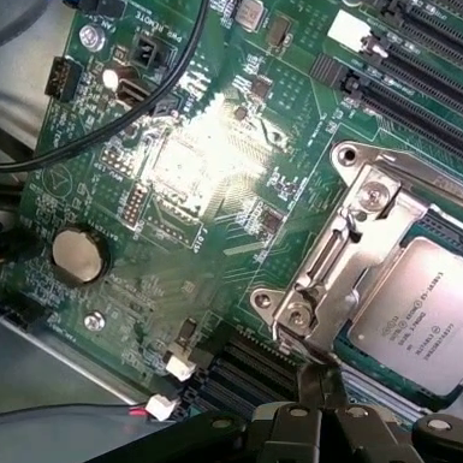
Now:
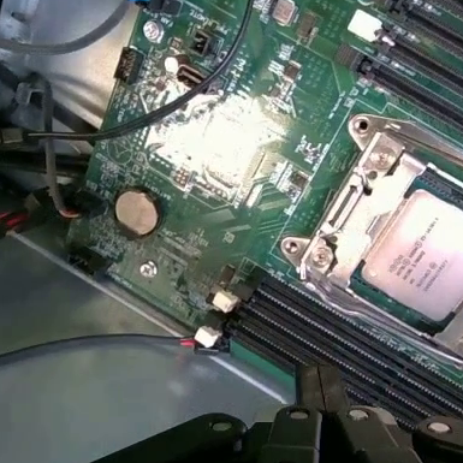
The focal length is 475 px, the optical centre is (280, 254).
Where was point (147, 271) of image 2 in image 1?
[93, 323]
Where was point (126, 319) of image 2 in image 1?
[68, 383]
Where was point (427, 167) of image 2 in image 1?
[429, 209]
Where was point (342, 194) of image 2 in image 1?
[323, 239]
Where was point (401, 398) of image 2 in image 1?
out of view
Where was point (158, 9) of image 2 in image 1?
[92, 9]
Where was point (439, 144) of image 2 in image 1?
[444, 181]
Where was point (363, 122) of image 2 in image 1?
[350, 151]
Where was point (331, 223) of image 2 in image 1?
[310, 274]
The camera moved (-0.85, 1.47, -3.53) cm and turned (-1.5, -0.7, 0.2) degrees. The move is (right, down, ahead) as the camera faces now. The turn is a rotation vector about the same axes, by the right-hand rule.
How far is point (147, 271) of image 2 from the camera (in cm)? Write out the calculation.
Same point in image 1: (93, 323)
Lens distortion: small
Without the rotation = (93, 323) rotated by (1.5, 0.7, -0.2) degrees = (101, 311)
Shift in x = 101 - 147 = -46 px
Pixels from centre = 101 - 280 = -179 px
Depth = (focal length × move right - pixels from centre × move ahead) / shift = (475 × (-0.85) - (-179) × (-3.53)) / (-46) = (-403.75 - 631.87) / (-46) = -1035.62 / (-46) = 22.5 cm
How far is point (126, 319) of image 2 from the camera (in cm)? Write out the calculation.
Same point in image 1: (68, 383)
Lens distortion: small
Without the rotation = (68, 383) rotated by (1.5, 0.7, -0.2) degrees = (77, 370)
Shift in y = 370 - 319 = 51 px
Pixels from centre = 370 - 254 = 116 px
Depth = (focal length × move down - pixels from centre × move ahead) / shift = (475 × 1.47 - 116 × (-3.53)) / 51 = (698.25 - (-409.48)) / 51 = 1107.73 / 51 = 21.7 cm
